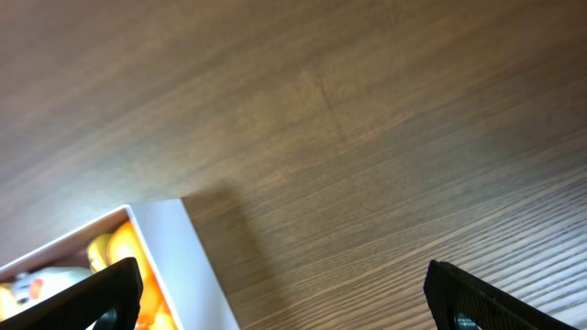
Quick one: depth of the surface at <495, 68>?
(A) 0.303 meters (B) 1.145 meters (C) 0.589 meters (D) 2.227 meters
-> (A)
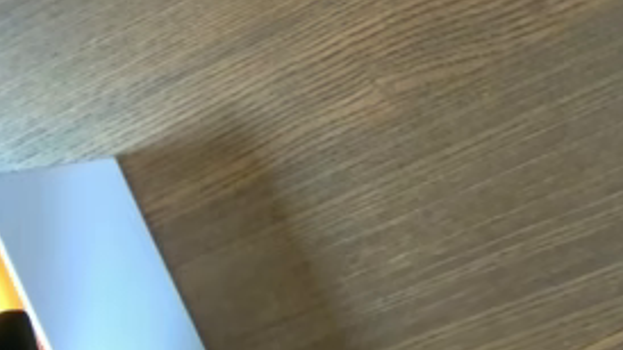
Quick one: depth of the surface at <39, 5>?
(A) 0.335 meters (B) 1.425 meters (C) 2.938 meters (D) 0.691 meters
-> (A)
